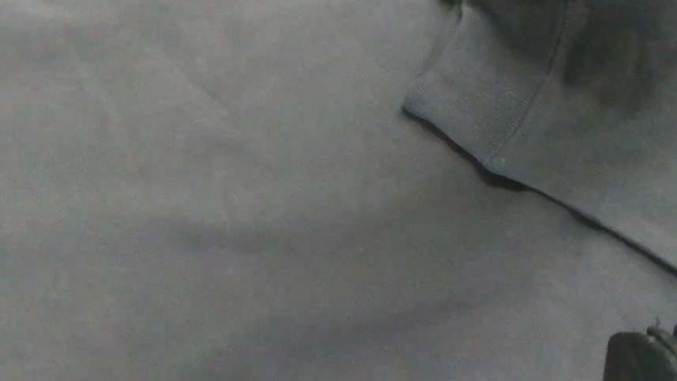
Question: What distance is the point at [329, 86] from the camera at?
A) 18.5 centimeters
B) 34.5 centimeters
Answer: B) 34.5 centimeters

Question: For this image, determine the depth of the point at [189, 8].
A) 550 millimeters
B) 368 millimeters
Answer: B) 368 millimeters

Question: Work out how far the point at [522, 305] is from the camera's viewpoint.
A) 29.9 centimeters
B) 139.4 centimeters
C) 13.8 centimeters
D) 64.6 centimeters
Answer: A) 29.9 centimeters

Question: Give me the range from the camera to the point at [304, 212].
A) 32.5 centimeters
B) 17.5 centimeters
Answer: A) 32.5 centimeters

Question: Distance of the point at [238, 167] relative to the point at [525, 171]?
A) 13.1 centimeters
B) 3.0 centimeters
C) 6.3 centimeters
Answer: A) 13.1 centimeters

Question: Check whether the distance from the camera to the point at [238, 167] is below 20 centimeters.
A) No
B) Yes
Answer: A) No

